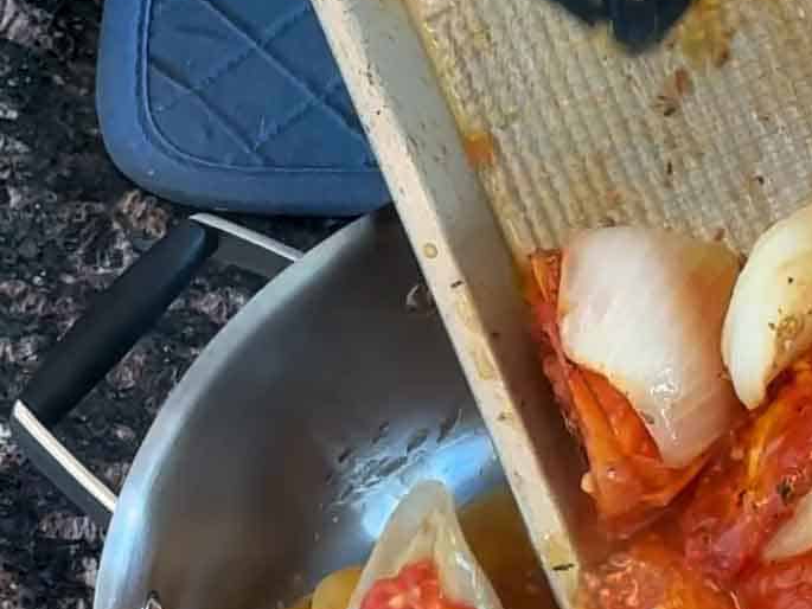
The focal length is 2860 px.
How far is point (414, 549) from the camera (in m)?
0.583
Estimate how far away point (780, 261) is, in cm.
54.9
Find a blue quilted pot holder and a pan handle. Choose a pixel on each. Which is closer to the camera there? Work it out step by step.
Blue quilted pot holder: at (215, 10), depth: about 69.4 cm
Pan handle: at (123, 335), depth: about 59.0 cm
Comparison: 59.0 < 69.4
Closer: pan handle
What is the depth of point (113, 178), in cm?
68.4
